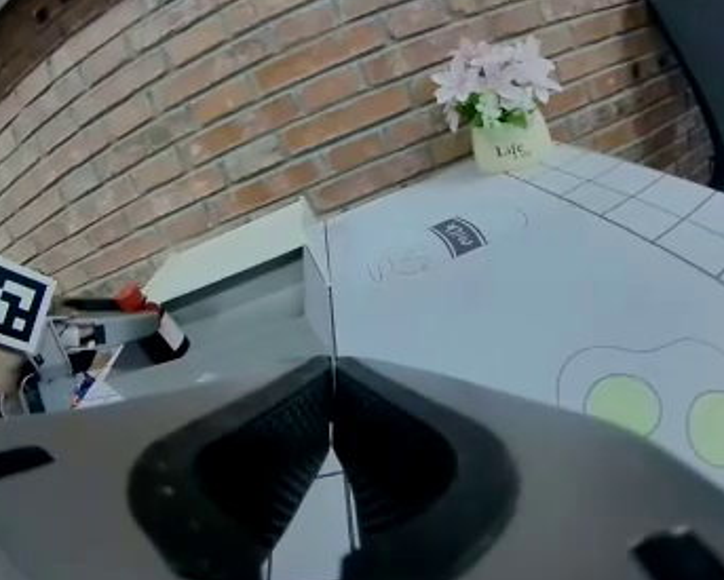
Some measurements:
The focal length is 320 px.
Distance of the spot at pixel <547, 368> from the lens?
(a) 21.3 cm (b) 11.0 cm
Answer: (a) 21.3 cm
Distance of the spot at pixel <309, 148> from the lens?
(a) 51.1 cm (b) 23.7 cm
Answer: (a) 51.1 cm
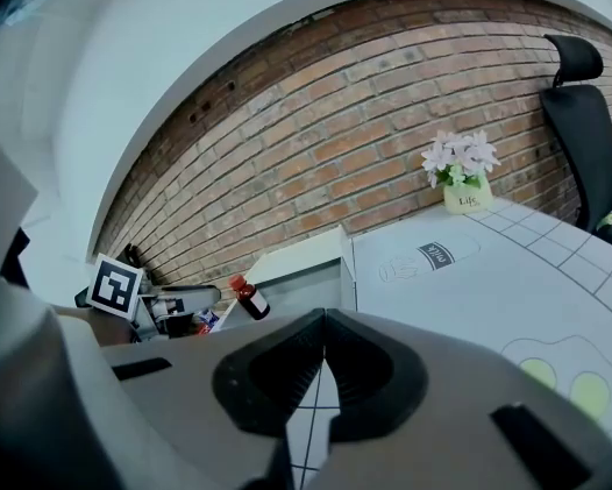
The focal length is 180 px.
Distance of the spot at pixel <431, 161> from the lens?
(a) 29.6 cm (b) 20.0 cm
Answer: (a) 29.6 cm
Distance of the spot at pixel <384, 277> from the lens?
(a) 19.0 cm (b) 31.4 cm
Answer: (b) 31.4 cm
